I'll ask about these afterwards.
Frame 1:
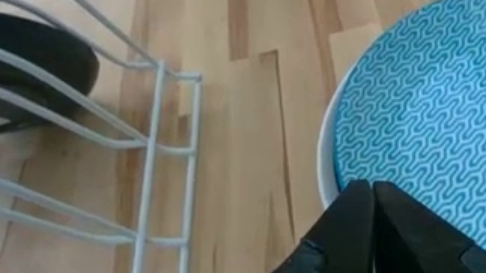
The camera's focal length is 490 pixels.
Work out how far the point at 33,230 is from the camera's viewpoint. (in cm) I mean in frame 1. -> The camera sees the point at 33,230 at a depth of 40.6 centimeters.
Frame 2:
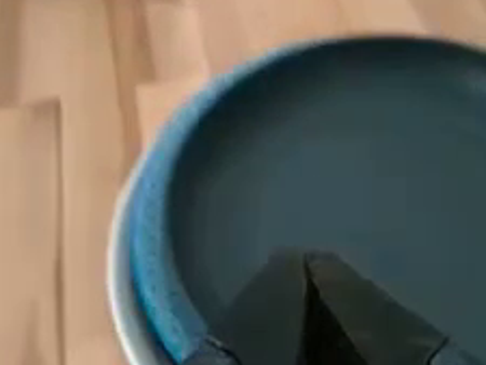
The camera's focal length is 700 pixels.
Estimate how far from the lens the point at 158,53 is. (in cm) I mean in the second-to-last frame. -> In camera coordinates, the point at 158,53 has a depth of 45.8 centimeters.
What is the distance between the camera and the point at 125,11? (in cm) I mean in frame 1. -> The estimated depth of the point at 125,11 from the camera is 51.1 centimeters.
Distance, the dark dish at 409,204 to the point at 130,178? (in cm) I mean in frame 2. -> The Euclidean distance from the dark dish at 409,204 to the point at 130,178 measures 12.9 centimeters.
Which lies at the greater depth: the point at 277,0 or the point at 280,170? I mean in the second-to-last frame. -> Given the point at 277,0 and the point at 280,170, the farther one from the lens is the point at 277,0.
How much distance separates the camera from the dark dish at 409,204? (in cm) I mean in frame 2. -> From the lens, the dark dish at 409,204 is about 30.9 centimeters away.
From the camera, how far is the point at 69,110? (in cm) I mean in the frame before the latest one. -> From the lens, the point at 69,110 is about 40.0 centimeters away.
